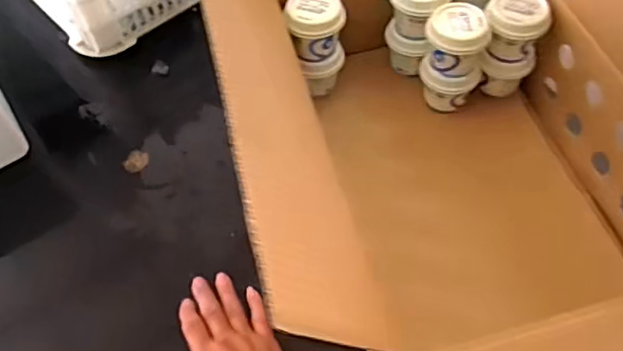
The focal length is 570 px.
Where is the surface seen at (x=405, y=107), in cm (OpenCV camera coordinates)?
(12.0, -8.7, 72.9)

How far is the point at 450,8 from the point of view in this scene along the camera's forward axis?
25.41 inches

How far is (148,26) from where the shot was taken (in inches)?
32.59

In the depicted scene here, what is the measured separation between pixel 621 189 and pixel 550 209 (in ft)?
0.242

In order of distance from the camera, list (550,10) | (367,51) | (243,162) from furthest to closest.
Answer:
(367,51), (550,10), (243,162)

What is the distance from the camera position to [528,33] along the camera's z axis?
636 mm

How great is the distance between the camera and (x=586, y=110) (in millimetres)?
637

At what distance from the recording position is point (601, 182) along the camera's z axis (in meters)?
0.636

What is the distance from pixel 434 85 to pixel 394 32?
0.089 metres

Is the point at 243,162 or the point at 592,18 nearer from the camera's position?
the point at 243,162

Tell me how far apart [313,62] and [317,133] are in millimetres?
185

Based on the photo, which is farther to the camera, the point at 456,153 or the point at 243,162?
the point at 456,153

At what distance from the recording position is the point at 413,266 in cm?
66.0

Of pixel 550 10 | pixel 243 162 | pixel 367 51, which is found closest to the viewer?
pixel 243 162

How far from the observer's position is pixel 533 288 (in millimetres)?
627

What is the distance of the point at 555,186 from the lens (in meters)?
0.633

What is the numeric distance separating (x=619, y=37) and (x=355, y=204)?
13.30 inches

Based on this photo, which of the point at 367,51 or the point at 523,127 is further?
the point at 367,51

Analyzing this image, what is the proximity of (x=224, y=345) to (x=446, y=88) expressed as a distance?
1.284 ft

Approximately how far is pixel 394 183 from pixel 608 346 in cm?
29.9

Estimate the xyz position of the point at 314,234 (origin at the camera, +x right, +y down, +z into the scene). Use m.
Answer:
(0.002, 0.045, 0.442)

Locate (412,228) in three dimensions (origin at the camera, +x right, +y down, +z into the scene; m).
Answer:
(0.117, 0.060, 0.667)

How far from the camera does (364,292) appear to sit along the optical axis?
43.5cm
